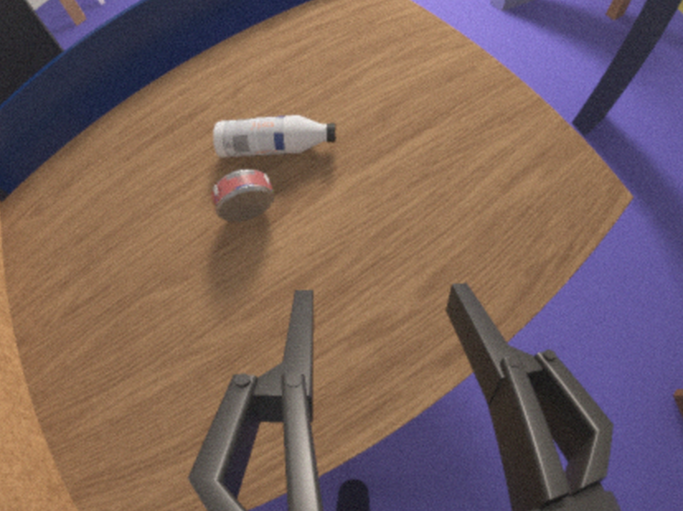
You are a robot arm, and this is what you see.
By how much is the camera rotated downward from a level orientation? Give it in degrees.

72°

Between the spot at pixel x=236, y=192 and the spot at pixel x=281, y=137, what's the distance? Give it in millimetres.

120 mm

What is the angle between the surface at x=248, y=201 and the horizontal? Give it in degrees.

90°

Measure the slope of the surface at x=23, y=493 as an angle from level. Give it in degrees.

90°

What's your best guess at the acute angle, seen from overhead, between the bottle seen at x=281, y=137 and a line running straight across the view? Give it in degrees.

0°

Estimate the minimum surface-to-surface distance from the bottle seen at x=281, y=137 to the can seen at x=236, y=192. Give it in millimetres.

53 mm

